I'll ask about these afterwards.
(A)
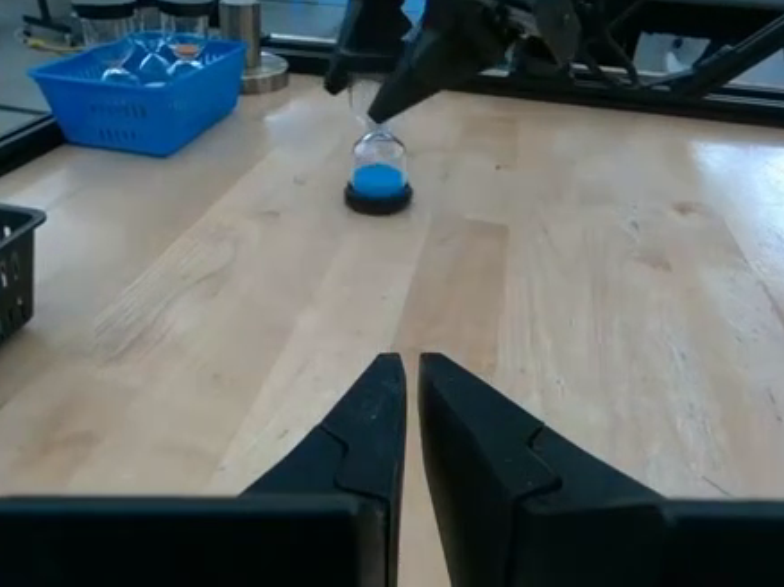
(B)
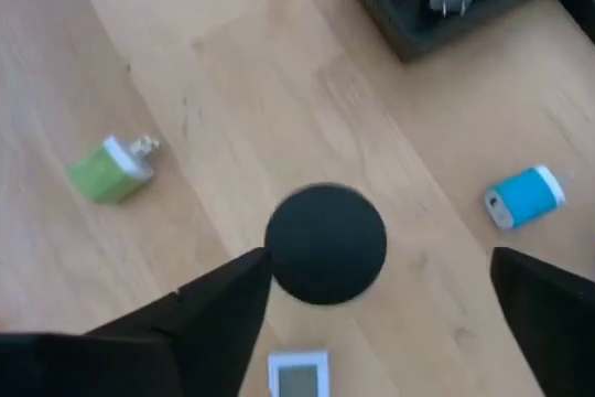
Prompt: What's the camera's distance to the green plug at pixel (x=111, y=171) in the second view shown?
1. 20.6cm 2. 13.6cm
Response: 1

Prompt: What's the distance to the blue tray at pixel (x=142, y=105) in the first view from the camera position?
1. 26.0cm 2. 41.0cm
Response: 2

